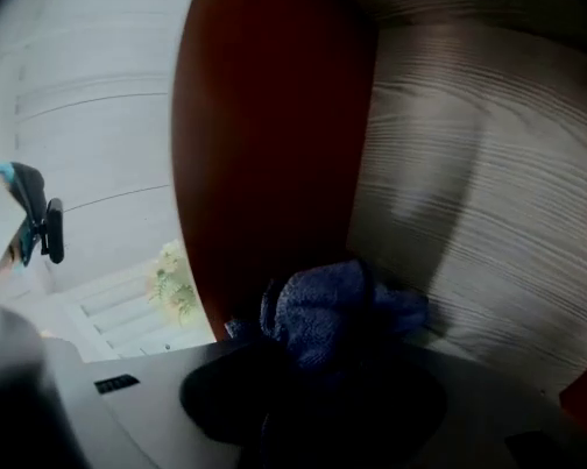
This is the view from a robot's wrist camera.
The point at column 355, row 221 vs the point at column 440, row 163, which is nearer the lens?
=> the point at column 440, row 163
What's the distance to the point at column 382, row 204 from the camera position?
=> 13.1 cm
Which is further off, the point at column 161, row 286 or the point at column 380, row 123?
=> the point at column 161, row 286
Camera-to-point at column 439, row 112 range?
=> 8.2 cm
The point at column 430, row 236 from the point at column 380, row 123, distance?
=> 9.6 cm
